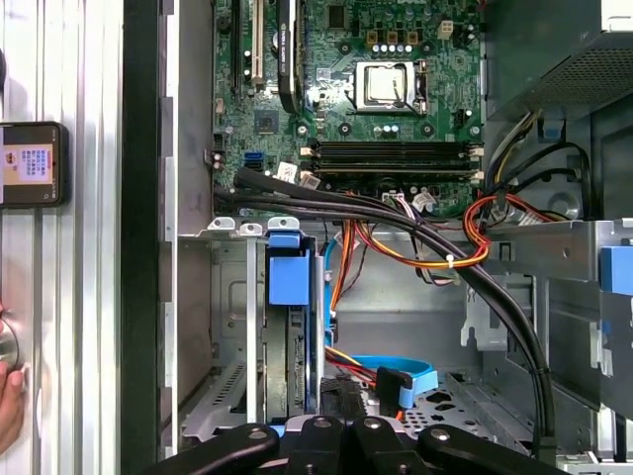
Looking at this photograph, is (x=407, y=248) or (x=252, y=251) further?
(x=407, y=248)

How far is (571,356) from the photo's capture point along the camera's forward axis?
24.5 cm

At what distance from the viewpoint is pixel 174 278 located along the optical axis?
0.670 feet

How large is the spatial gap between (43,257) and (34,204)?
0.052 m

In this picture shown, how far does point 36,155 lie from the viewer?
361 mm

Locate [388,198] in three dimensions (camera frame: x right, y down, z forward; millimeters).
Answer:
(60, -37, 328)

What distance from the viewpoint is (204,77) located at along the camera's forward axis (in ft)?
1.114

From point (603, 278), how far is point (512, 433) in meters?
0.122

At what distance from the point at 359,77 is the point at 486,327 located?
24.0cm

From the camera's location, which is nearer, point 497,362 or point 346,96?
point 497,362

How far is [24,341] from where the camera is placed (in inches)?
14.67

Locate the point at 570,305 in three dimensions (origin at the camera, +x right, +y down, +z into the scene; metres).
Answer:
(0.156, 0.039, 0.239)

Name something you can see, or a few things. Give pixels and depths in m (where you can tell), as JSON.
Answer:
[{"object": "flat blue data cable", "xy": [376, 361]}, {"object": "metal drive cage", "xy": [219, 328], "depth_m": 0.366}]

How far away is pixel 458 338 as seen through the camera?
369mm

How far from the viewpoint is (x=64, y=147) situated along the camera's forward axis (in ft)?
1.192

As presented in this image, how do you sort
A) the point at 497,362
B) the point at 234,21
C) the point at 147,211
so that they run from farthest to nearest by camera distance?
the point at 234,21 → the point at 497,362 → the point at 147,211

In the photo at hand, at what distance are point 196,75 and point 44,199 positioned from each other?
18.8 cm

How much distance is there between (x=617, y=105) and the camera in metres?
0.329
